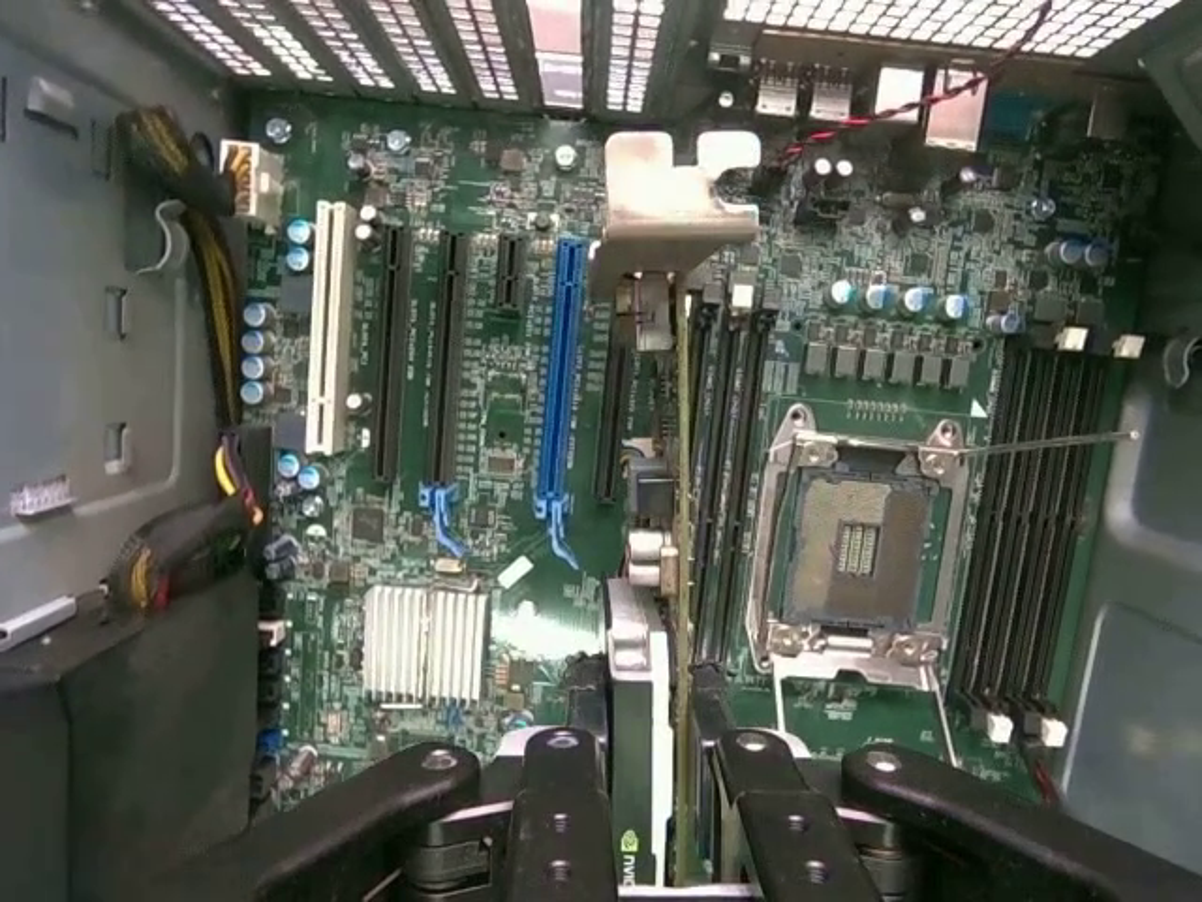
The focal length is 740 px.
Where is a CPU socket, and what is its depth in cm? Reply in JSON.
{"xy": [861, 515], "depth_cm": 27.4}
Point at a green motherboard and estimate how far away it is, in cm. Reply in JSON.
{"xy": [481, 179], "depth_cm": 25.9}
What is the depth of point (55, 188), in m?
0.180
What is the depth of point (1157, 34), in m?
0.201
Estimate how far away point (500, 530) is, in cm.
27.5
